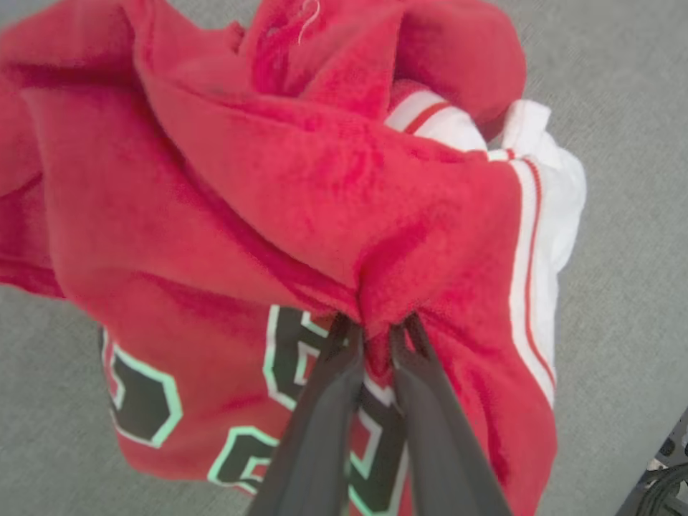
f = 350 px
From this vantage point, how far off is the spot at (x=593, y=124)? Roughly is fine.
19cm

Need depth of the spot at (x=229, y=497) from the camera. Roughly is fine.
16cm

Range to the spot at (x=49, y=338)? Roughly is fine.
16cm

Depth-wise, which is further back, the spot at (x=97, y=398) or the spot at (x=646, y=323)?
the spot at (x=646, y=323)

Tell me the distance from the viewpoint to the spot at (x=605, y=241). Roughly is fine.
19cm

